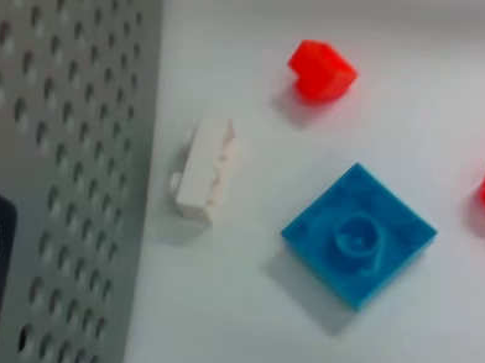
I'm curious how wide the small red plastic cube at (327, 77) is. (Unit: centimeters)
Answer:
2.1 centimeters
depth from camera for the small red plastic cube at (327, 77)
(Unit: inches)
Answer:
9.2 inches
